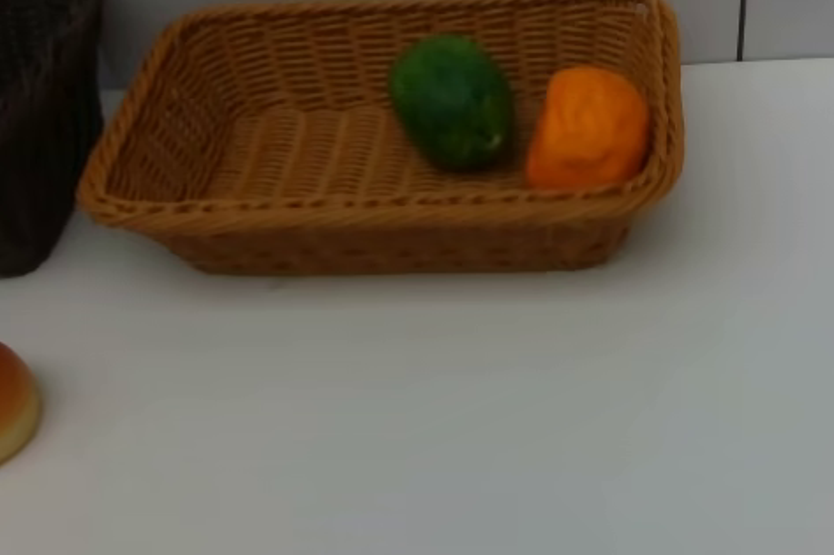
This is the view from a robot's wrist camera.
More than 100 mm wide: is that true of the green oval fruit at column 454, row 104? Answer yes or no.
no
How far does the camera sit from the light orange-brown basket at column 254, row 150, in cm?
67 cm
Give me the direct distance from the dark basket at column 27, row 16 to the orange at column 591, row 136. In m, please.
0.36 m
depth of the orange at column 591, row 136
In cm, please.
56 cm
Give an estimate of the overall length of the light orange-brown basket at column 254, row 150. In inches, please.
12 in
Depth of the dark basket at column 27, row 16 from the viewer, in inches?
26 in
